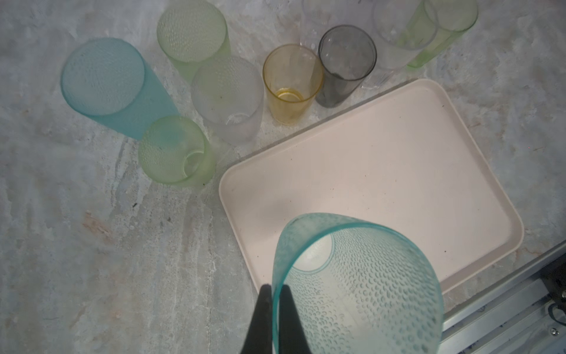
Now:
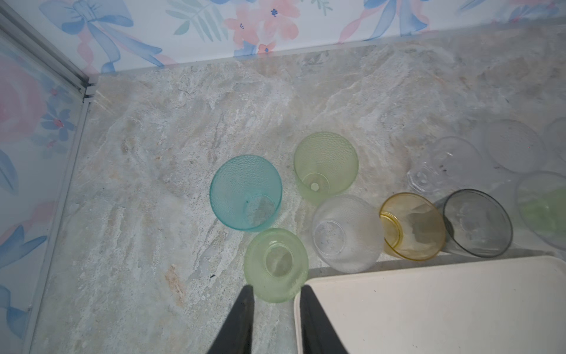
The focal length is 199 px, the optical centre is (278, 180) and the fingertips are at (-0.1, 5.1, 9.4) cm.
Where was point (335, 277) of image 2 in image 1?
[251, 157]
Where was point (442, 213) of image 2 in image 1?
[317, 55]
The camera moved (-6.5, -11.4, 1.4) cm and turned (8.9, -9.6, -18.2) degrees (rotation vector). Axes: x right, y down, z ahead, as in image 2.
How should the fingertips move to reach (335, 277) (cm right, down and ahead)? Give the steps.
Same point in image 1: (251, 157)
Lens distortion: small, but non-square pixels can throw off triangulation
Depth ~ 27.6 cm
Right of the camera ~ 7.9 cm
Down from the camera ~ 12.5 cm
Offset = (right, down, depth) - fingertips = (7.9, 12.5, 27.6) - (-0.1, 5.1, 9.4) = (8.0, 7.4, 18.2) cm
Between the fingers? no
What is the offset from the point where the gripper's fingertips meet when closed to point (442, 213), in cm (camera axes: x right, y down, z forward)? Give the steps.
Same point in image 1: (317, 55)
Lens distortion: small, but non-square pixels can throw off triangulation
Depth ~ 23.5 cm
Right of the camera ~ 19.4 cm
Down from the camera ~ 3.6 cm
Offset = (right, down, depth) - fingertips = (19.4, 3.6, 23.5) - (-0.1, 5.1, 9.4) = (19.5, -1.5, 14.1) cm
Between the fingers? no
